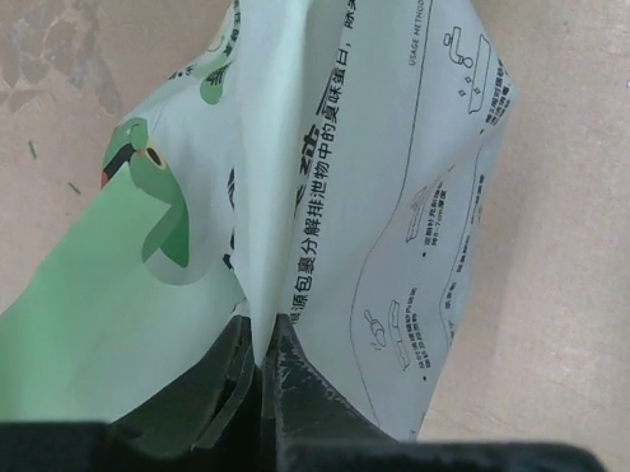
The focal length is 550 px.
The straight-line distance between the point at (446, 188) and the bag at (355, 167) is 1.9 inches.
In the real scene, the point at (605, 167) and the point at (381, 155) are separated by 7.0 inches, point to point.
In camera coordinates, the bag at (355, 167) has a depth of 5.8 inches.
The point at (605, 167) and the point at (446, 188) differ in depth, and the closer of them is the point at (446, 188).
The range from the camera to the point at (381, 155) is 6.1 inches.
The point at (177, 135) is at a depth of 6.7 inches.
